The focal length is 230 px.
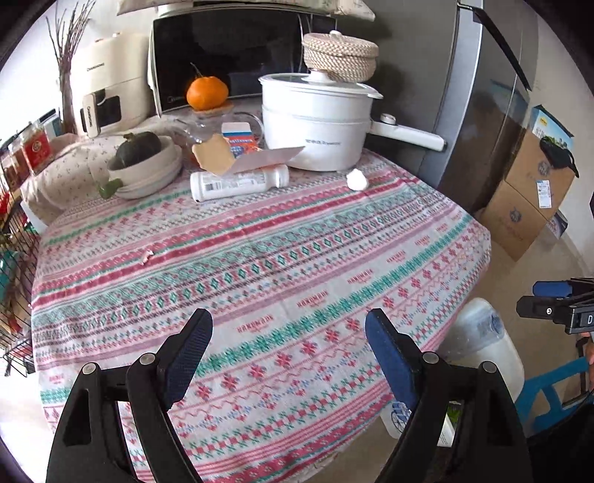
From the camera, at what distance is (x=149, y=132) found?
0.345 metres

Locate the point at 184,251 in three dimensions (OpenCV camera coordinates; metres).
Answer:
(-0.144, 0.001, 0.286)

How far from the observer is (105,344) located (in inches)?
7.17

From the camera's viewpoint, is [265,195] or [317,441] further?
[265,195]

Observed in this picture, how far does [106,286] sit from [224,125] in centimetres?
34.1

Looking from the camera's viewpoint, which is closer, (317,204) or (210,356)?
(210,356)

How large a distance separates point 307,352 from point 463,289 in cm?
24.1

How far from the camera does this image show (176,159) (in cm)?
37.6

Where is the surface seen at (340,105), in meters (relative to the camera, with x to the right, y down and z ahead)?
(0.082, -0.238, 0.312)

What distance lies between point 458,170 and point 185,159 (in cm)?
72.1

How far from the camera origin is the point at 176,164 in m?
0.376

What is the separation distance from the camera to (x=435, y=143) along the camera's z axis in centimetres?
41.7

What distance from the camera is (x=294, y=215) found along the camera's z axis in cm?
34.1

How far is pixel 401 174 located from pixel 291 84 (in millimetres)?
319

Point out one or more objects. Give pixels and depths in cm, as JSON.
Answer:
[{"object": "crumpled white wad", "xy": [357, 179], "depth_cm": 38.2}, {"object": "table", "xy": [260, 260], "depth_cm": 28.2}, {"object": "white bottle", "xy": [238, 184], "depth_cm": 34.1}, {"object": "tiny scrap", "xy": [146, 255], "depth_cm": 27.5}]

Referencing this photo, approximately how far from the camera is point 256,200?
36.2 centimetres

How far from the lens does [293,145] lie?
1.246 ft
